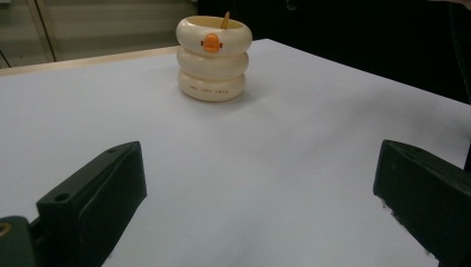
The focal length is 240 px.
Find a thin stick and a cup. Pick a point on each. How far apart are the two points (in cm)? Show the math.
Thin stick: at (224, 21), depth ≈ 29.0 cm
Cup: at (212, 63), depth ≈ 31.0 cm
Offset in the image plane ≈ 4.8 cm
Depth offset = 31.0 - 29.0 = 2.0 cm
Distance = √(offset in the image plane² + depth offset²) = √(4.8² + 2.0²) = 5.2 cm
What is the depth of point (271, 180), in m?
0.230
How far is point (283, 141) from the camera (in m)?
0.285
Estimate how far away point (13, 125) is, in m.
0.255
